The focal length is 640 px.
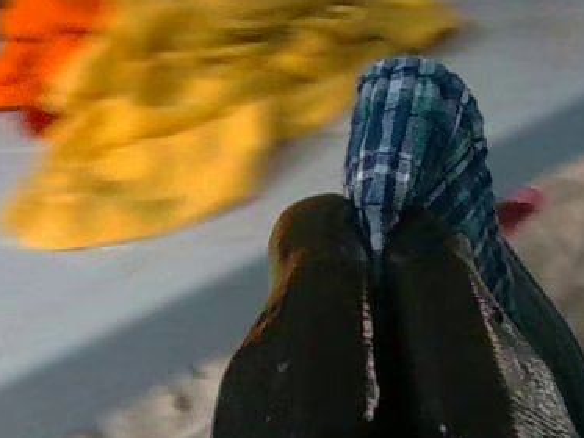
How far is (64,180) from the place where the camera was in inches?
14.40

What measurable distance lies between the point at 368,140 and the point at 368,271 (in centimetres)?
2.3

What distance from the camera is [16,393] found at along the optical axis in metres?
0.25

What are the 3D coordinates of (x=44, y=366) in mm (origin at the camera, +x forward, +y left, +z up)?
(252, 95, -57)

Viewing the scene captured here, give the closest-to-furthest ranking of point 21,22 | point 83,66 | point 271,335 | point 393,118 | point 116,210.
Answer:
1. point 271,335
2. point 393,118
3. point 116,210
4. point 83,66
5. point 21,22

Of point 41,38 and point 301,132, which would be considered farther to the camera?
point 41,38

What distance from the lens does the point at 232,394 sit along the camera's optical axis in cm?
6.5

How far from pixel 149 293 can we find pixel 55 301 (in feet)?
0.15

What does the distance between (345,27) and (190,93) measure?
11.1 cm

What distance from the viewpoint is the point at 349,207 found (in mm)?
88

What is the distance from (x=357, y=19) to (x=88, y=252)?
235 millimetres

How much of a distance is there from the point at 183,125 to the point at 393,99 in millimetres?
296

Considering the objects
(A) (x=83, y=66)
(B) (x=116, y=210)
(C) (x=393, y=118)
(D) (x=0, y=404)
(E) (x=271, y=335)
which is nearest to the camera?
(E) (x=271, y=335)

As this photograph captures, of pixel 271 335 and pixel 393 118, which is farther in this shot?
pixel 393 118

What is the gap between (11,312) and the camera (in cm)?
29.0

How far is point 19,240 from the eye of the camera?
345 millimetres

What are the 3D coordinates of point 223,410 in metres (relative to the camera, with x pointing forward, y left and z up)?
(0.065, 0.007, -0.019)

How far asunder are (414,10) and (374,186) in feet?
1.30

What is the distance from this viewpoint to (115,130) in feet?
1.27

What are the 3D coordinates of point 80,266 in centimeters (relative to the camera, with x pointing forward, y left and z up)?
(30.8, 10.0, -2.2)

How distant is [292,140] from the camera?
37.3cm

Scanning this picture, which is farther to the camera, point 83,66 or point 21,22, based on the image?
point 21,22

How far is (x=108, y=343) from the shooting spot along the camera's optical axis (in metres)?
0.26
